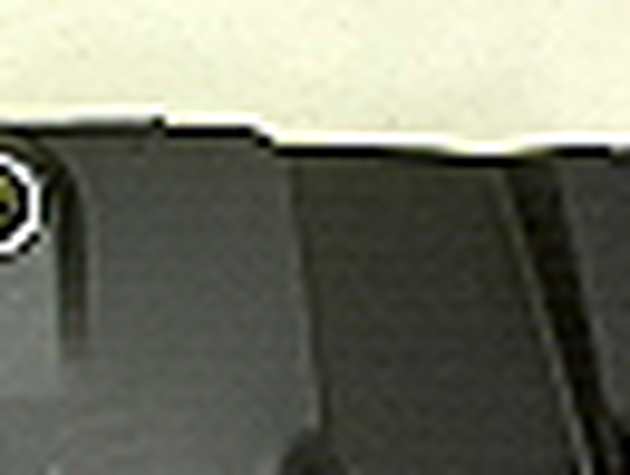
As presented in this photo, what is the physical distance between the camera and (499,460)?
529 millimetres

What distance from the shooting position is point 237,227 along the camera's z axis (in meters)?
0.492

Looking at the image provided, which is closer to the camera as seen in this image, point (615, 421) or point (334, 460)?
point (334, 460)

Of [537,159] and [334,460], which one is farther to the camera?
[537,159]

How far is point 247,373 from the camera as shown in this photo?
0.461 meters

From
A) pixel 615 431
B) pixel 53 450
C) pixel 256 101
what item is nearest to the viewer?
pixel 53 450

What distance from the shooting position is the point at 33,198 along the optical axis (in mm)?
445

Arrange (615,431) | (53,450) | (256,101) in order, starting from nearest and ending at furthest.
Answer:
(53,450) → (615,431) → (256,101)

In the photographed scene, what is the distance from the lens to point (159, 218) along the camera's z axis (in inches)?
18.81

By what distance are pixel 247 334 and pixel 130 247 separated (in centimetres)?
7.8

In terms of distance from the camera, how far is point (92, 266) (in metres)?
0.455

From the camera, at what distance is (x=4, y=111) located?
743 millimetres

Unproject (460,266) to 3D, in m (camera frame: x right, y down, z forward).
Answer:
(0.094, 0.020, 0.584)

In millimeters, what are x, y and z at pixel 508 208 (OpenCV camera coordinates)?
(131, -19, 617)

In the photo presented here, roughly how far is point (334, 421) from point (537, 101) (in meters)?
0.584

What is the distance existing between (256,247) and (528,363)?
20.0 cm

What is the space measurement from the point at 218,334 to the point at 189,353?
1.9cm

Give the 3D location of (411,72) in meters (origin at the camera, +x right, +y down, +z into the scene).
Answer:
(0.097, -0.166, 0.924)

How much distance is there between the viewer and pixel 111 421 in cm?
42.9

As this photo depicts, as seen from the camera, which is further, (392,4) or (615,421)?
(392,4)

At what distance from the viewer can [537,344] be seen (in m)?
0.579

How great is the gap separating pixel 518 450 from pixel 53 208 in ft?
1.016

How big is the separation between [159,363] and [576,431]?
27.0cm
